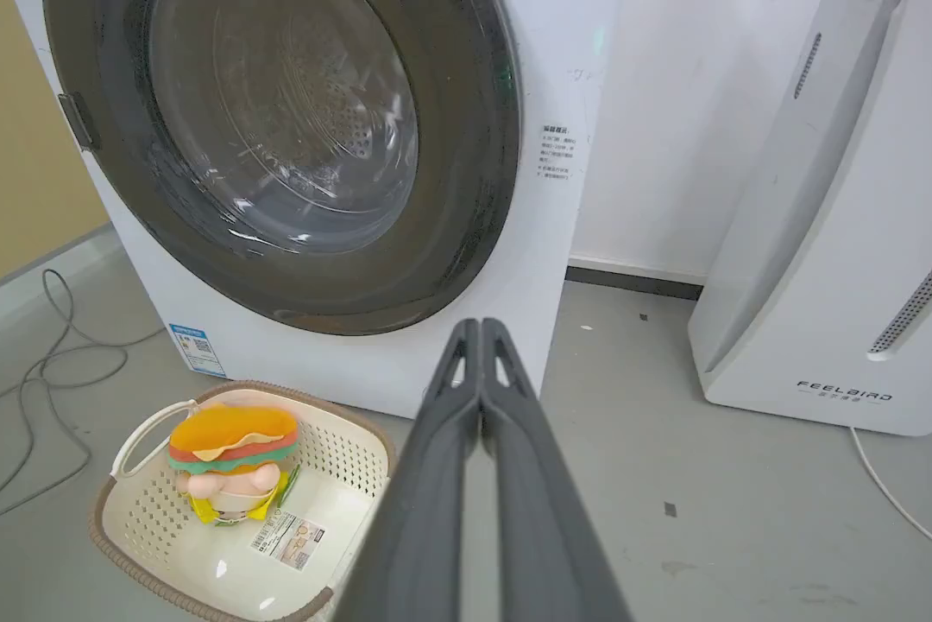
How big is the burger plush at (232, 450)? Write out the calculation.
Physical size ≈ 15.2 cm
Endpoints: (229, 521), (234, 406)
Size in the image = √((234 - 229)² + (521 - 406)²) = 115 px
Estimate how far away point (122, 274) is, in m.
1.048
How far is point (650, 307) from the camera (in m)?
0.987
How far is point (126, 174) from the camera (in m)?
0.477
